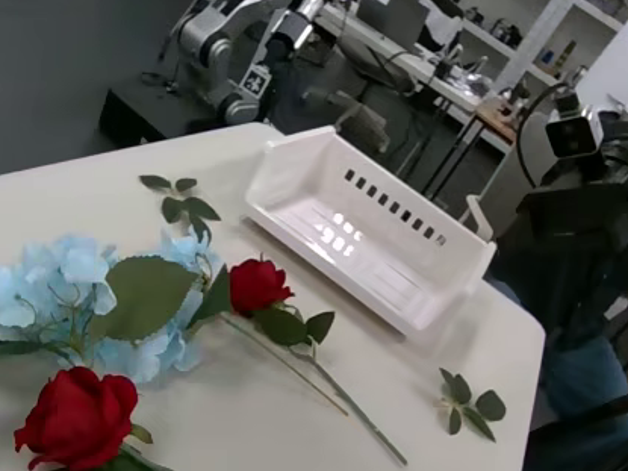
To grasp the rose seen at x=76, y=420, what opening width is needed? Answer: 73 mm
Order the dark green leaf seen at x=146, y=296 and the rose seen at x=76, y=420 by distance to the camera: which is closest? Answer: the rose
